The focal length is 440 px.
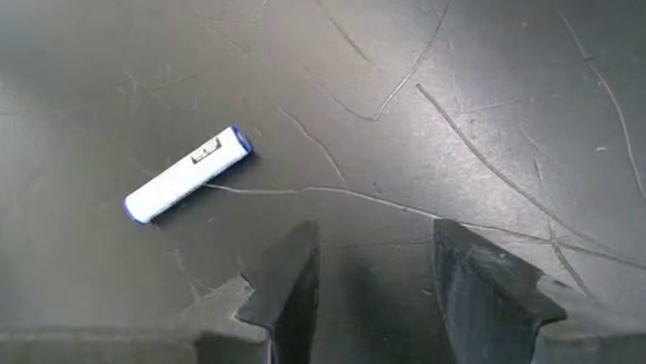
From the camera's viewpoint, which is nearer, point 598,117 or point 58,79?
point 598,117

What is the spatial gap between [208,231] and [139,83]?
2.46 inches

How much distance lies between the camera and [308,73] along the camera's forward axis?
5.68 inches

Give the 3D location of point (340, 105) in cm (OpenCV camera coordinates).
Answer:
(0.6, -2.5, 14.0)

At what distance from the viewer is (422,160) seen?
131 mm

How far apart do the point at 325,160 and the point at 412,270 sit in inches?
1.67

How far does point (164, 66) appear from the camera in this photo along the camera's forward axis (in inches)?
6.21

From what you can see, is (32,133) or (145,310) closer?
(145,310)

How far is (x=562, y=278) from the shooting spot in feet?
0.382

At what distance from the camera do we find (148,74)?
0.159 meters

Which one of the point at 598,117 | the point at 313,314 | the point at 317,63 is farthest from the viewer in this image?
the point at 317,63

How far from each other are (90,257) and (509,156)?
5.48 inches

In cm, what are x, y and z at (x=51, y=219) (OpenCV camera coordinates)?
(-9.6, 1.3, 15.6)

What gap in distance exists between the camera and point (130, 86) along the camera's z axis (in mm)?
159

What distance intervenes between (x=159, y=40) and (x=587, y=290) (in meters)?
0.161

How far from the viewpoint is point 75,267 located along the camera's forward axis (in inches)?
5.90

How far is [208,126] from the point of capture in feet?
0.489

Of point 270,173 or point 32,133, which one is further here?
point 32,133

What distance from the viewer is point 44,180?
6.29 inches

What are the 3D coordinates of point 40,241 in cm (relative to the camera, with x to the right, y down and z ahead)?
(-10.0, 2.1, 15.5)

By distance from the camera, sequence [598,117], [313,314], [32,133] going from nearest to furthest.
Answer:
[313,314] → [598,117] → [32,133]

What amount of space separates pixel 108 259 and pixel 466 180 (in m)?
0.119

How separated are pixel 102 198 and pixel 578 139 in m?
0.154
